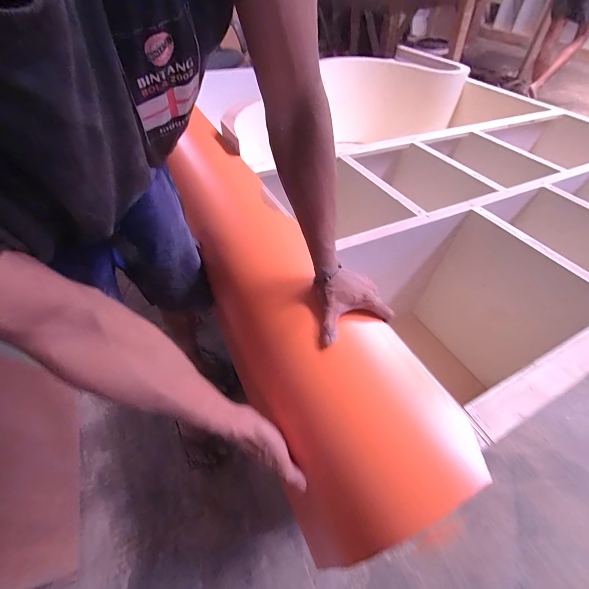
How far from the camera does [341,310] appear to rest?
0.492 meters

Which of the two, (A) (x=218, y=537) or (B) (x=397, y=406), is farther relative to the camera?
(A) (x=218, y=537)

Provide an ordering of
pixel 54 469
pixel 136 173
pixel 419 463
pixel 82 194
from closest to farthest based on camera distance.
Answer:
pixel 82 194 < pixel 136 173 < pixel 419 463 < pixel 54 469

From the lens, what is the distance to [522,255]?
2.277 feet

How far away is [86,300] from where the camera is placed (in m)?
0.294

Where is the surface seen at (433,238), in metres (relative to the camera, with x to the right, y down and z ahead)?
(0.369, -0.149, 0.778)

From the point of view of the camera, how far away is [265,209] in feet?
2.433

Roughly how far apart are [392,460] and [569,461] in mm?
912

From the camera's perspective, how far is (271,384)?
21.37 inches

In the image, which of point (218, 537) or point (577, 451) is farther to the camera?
point (577, 451)

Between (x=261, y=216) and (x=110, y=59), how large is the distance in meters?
0.538

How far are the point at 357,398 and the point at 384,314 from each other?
150 mm

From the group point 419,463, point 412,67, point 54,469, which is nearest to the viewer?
point 419,463

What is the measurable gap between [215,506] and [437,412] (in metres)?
0.782

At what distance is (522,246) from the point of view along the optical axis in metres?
0.689

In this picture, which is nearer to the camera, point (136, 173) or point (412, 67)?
point (136, 173)

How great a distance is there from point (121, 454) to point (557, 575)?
4.151ft

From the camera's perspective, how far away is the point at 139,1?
201 mm

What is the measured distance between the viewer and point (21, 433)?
83.5 centimetres

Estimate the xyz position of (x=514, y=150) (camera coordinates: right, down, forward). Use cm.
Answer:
(79.8, -52.3, 106.1)

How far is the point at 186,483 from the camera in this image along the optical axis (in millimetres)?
900

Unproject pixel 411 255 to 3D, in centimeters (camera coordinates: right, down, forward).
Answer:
(33.0, -11.0, 82.5)

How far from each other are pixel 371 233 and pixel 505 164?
2.283ft
